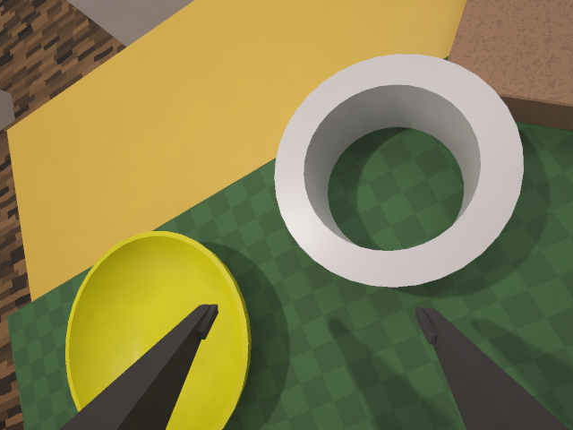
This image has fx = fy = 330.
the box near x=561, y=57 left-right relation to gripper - right
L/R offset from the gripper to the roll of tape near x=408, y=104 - 5 centimeters right
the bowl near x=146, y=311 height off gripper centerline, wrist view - 6 centimeters down
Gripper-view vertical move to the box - up
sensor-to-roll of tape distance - 17 centimeters
